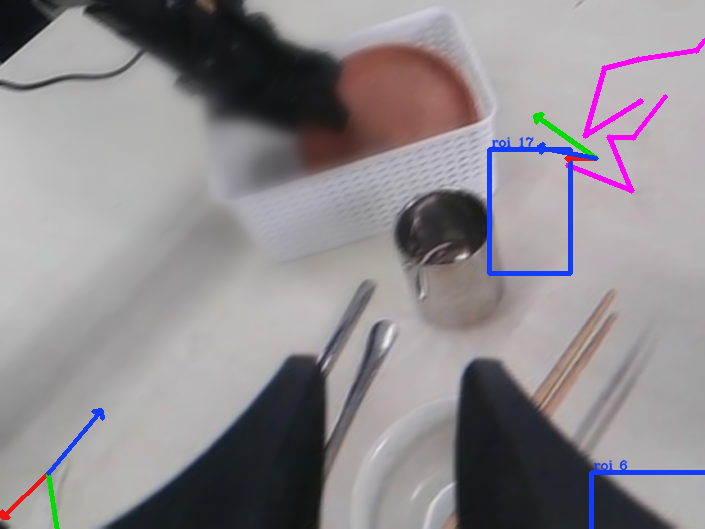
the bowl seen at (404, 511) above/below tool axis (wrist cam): Down 25.9 cm.
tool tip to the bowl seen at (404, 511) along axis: 28.8 cm.
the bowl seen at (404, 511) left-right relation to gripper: Right.
